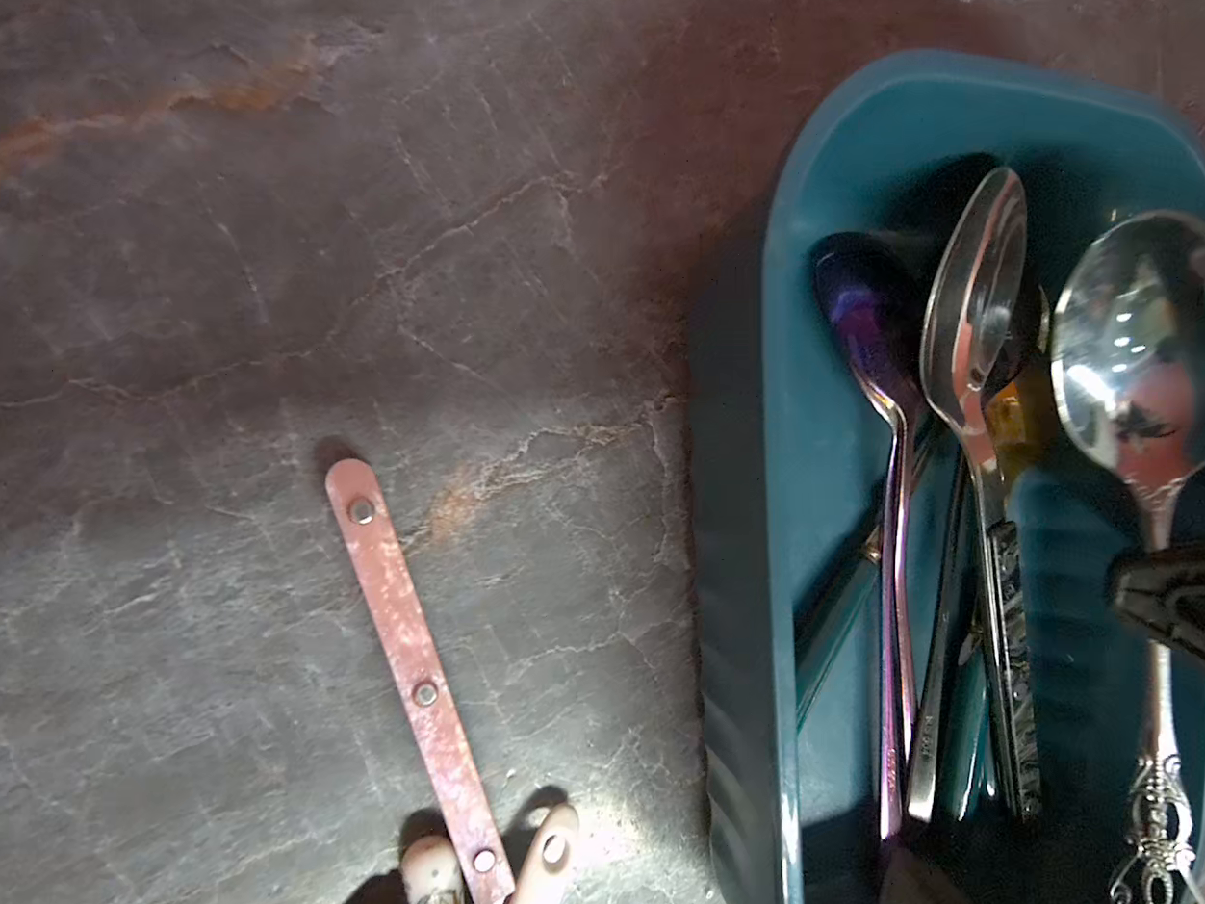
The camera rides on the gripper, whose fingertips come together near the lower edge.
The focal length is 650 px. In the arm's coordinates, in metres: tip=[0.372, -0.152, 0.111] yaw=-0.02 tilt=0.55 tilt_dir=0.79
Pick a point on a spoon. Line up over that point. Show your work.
Spoon: at (1161, 348)
Where the gripper would land: (517, 695)
Offset right in the picture ≈ 0.169 m
Offset up in the picture ≈ 0.092 m
Picture right, in the arm's axes = (cos(yaw), sin(yaw)) = (cos(-0.02), sin(-0.02)) = (1.000, -0.020)
Picture up, in the arm's axes = (-sin(yaw), cos(yaw)) = (0.020, 1.000)
Move = offset right × picture right + offset up × picture up = 0.169 × (1.000, -0.020) + 0.092 × (0.020, 1.000) = (0.171, 0.089) m
Goal = tip + move = (0.372, -0.152) + (0.171, 0.089) = (0.543, -0.063) m
Distance to move = √(0.171² + 0.089²) = 0.193 m
Already lined up (within 0.02 m)? 0.193 ≥ 0.02, so no
